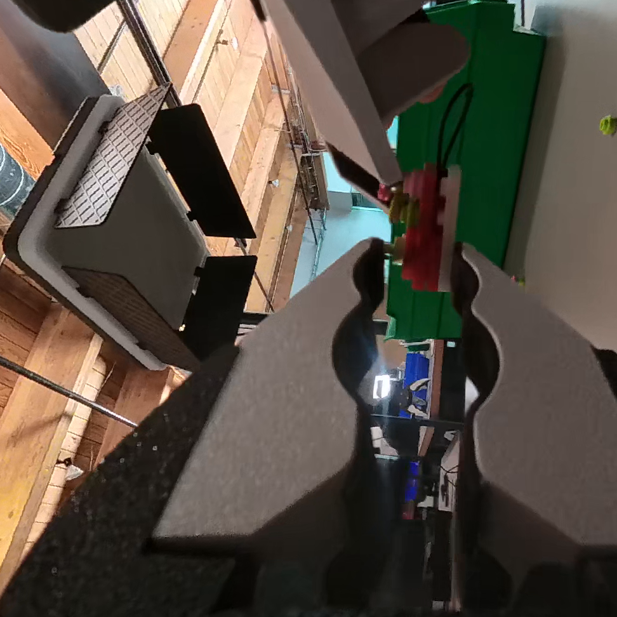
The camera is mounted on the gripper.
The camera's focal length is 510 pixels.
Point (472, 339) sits 9.7 centimetres from the camera.
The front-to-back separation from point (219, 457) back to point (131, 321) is 50.2 centimetres.
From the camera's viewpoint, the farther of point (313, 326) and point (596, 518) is point (313, 326).
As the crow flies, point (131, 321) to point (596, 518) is 56.1 centimetres.
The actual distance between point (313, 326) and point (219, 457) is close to 3.3 centimetres.
